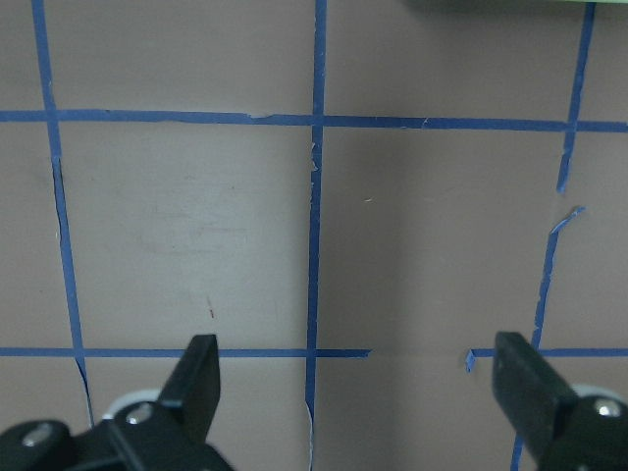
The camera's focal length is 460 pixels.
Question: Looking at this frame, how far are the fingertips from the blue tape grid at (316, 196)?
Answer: Approximately 288 mm

